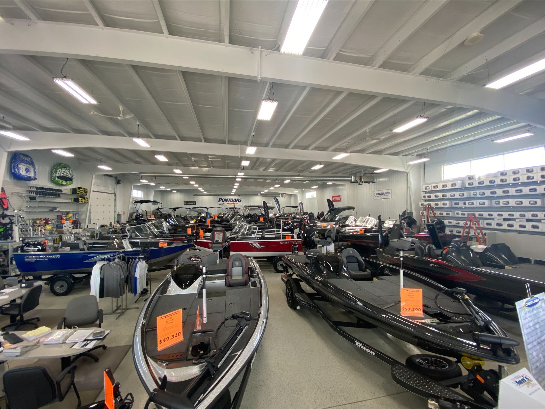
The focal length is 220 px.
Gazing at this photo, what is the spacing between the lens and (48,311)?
4082mm

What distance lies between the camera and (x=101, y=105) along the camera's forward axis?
18.8 ft

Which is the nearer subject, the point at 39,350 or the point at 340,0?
the point at 39,350

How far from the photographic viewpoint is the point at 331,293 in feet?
9.84

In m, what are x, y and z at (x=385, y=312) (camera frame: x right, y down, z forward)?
(1.23, 1.17, 2.34)

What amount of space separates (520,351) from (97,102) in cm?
863

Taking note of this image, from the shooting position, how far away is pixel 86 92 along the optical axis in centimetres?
459

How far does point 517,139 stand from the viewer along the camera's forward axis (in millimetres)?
7488

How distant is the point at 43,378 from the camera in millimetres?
1645

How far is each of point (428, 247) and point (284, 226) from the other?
6.57m

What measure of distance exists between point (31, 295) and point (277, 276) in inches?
192

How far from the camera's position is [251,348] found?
1855mm

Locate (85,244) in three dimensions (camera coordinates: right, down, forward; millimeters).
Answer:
(-4828, 1032, 5547)

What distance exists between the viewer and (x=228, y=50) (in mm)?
3623

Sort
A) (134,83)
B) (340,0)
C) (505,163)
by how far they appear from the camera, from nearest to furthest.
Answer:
(340,0)
(134,83)
(505,163)

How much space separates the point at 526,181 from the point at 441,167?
4.41 m

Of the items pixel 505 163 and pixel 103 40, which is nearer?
pixel 103 40

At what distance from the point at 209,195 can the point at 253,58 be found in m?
28.3

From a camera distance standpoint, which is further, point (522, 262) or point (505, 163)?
point (505, 163)

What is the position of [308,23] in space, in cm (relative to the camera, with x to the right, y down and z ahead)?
(46, -233, 277)

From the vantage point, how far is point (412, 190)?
11.5m

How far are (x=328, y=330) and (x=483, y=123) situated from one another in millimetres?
8481

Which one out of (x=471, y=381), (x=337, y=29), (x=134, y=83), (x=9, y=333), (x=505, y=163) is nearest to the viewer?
(x=471, y=381)
